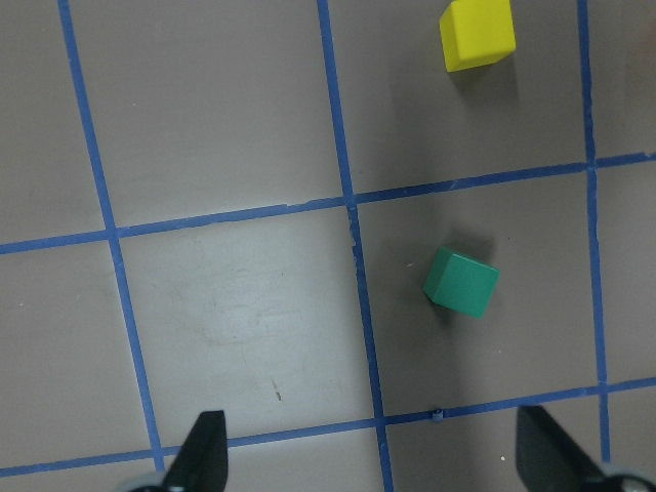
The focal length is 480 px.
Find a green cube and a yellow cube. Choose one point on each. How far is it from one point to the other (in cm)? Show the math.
Green cube: pixel (461, 282), depth ~ 44.2 cm
Yellow cube: pixel (477, 30), depth ~ 40.8 cm
Difference in the image plane ~ 21.8 cm
Depth difference = 44.2 - 40.8 = 3.4 cm
Distance = sqrt(difference in the image plane**2 + depth difference**2) = sqrt(21.8**2 + 3.4**2) = 22.1 cm
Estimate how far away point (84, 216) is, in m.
0.471
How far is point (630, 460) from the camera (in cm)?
54.3
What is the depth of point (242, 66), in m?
0.445
